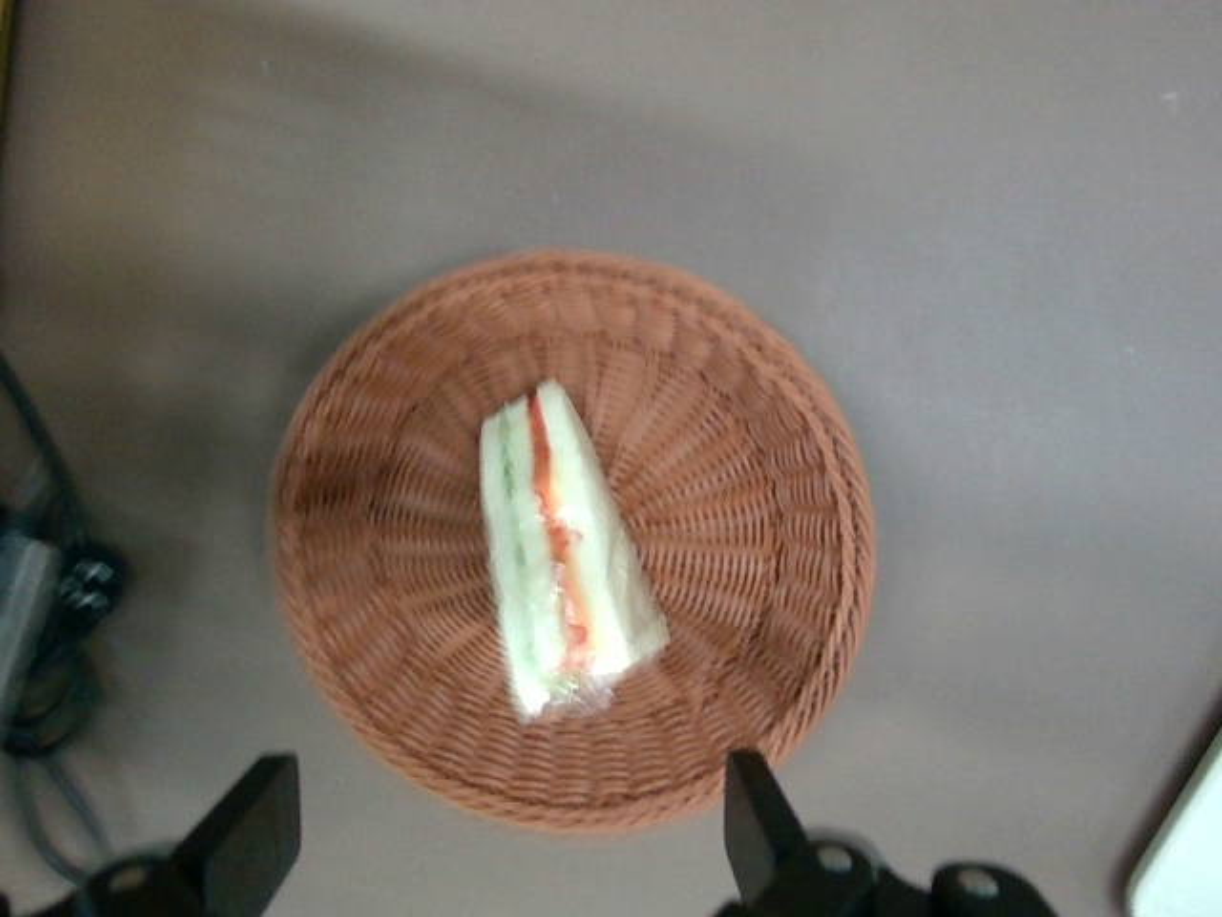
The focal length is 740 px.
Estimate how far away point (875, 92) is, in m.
0.36
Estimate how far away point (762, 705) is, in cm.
38.1
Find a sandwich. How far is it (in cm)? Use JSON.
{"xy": [558, 554], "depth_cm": 30.9}
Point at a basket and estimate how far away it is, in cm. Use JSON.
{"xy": [365, 480], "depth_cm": 38.9}
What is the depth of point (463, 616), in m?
0.41
